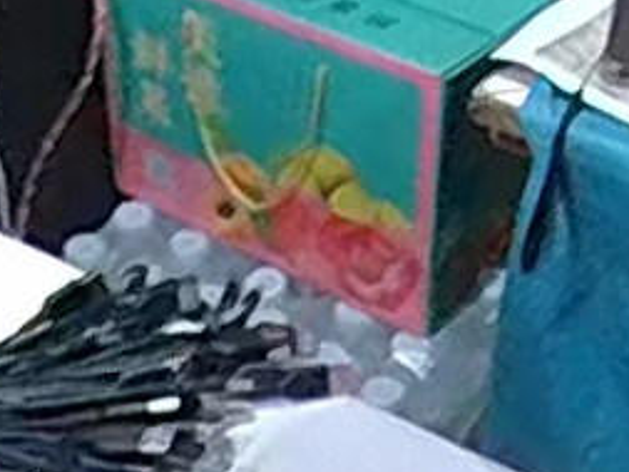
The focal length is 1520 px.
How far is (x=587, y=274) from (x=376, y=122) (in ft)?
0.794

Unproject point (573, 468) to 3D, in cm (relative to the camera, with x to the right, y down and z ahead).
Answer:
(17.3, 15.6, 100.4)

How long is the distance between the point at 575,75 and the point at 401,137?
0.232m

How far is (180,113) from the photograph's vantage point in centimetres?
123.7

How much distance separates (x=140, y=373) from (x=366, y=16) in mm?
518

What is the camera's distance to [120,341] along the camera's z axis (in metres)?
0.706

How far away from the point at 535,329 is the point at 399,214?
0.680ft

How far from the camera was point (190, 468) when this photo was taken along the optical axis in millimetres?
644

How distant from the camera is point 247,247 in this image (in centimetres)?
124.8

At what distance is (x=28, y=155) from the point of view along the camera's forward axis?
1219 millimetres

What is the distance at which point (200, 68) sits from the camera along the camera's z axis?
117.0 cm

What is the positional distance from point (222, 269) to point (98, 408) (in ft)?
1.973

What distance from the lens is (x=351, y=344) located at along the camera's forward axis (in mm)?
1194

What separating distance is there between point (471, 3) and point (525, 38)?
20.7 centimetres

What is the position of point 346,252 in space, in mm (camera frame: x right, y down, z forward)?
(25, 13, 1185)

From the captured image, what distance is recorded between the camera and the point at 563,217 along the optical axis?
908 millimetres

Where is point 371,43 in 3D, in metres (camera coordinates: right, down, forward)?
(0.041, -0.137, 1.087)

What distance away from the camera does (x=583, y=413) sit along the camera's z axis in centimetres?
97.8
